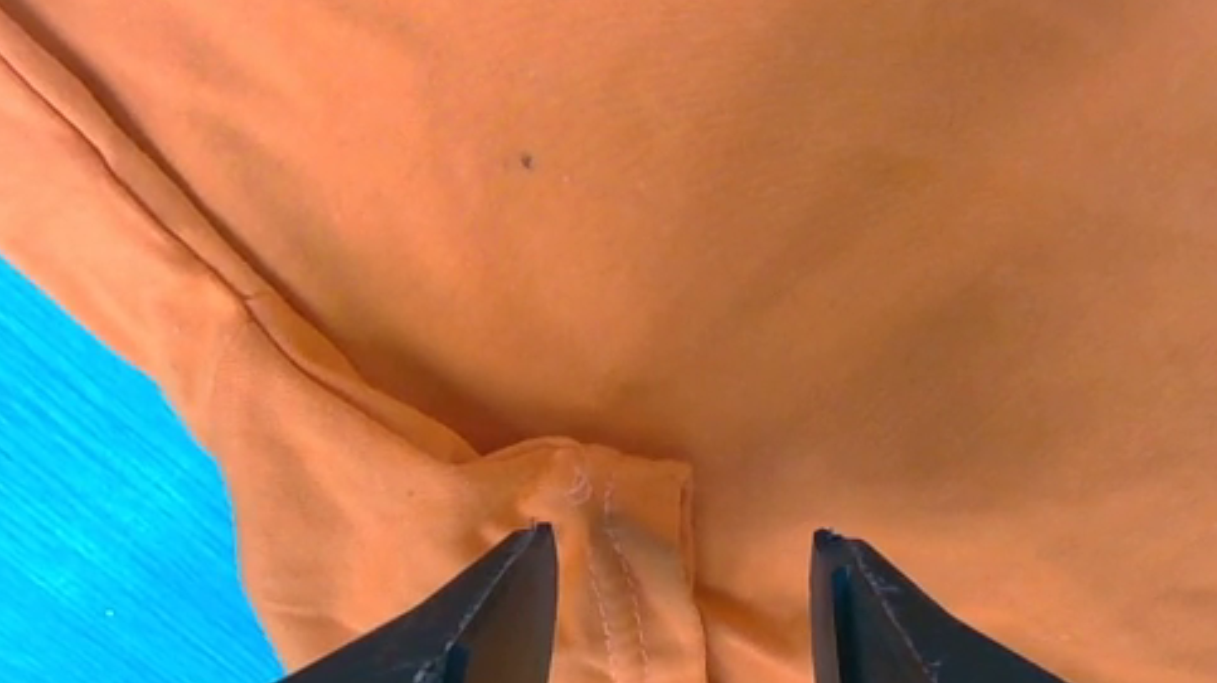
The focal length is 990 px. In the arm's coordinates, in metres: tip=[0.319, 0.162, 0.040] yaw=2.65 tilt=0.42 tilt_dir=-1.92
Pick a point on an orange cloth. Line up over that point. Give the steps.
Orange cloth: at (1006, 207)
Where the gripper would land: (696, 485)
Offset right in the picture: about 0.047 m
Offset up in the picture: about 0.049 m
Picture right, in the arm's axes = (cos(yaw), sin(yaw)) = (cos(2.65), sin(2.65)) = (-0.882, 0.472)
Picture up, in the arm's axes = (-sin(yaw), cos(yaw)) = (-0.472, -0.882)
Move = offset right * picture right + offset up * picture up = 0.047 * (-0.882, 0.472) + 0.049 * (-0.472, -0.882) = (-0.065, -0.021) m
Target = tip + move = (0.319, 0.162) + (-0.065, -0.021) = (0.254, 0.141) m
Length of the move = sqrt((-0.065)^2 + (-0.021)^2) = 0.068 m
Already lined up (within 0.02 m)? 0.068 >= 0.02, so no
